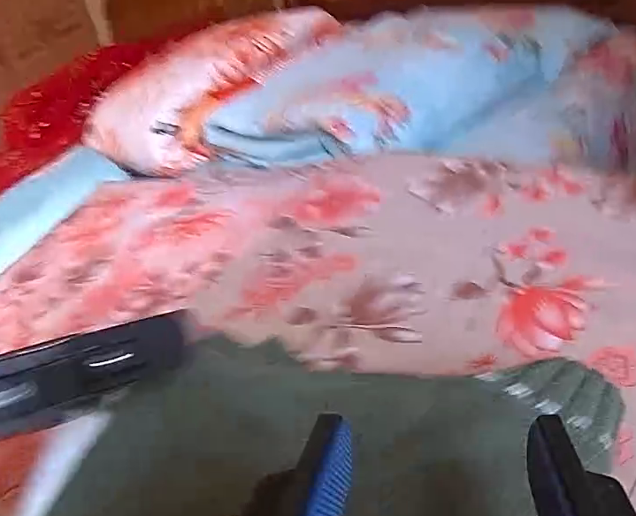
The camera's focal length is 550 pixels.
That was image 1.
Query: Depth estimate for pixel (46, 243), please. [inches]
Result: approximately 25.9 inches
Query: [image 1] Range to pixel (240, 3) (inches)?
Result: approximately 94.9 inches
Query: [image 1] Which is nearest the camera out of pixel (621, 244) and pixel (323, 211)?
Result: pixel (621, 244)
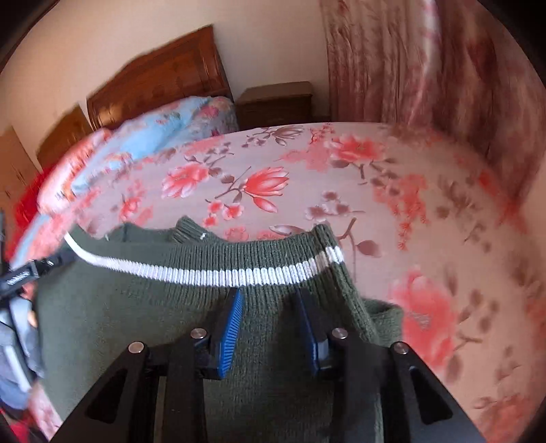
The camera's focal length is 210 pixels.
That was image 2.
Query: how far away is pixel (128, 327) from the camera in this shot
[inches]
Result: approximately 5.1 inches
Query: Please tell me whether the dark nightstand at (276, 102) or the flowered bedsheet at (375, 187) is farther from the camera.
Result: the dark nightstand
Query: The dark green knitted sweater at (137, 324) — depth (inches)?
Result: approximately 5.2 inches
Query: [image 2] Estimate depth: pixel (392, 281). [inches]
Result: approximately 5.3 inches
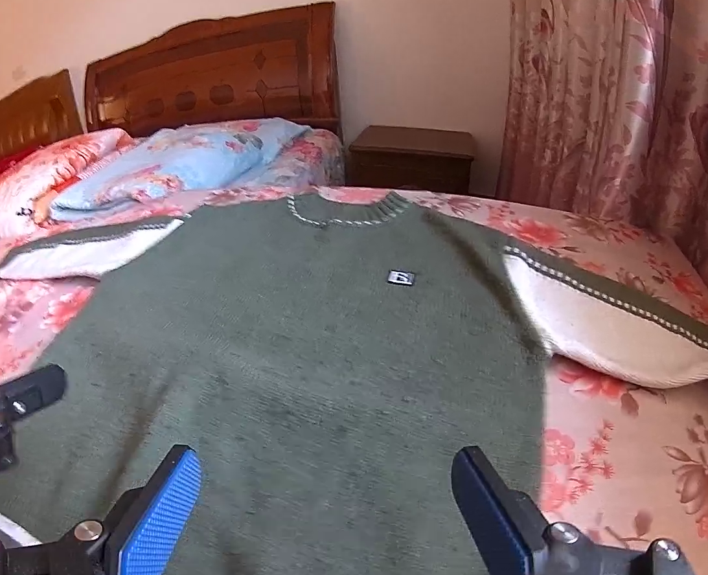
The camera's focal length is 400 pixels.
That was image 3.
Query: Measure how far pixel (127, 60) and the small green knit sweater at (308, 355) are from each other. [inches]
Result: approximately 88.4 inches
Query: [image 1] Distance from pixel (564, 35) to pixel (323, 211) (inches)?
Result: approximately 40.1 inches
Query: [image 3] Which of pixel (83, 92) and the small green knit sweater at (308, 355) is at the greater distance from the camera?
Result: pixel (83, 92)
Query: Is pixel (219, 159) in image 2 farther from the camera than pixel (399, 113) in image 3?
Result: nope
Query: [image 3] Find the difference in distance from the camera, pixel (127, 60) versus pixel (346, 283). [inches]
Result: approximately 52.0 inches
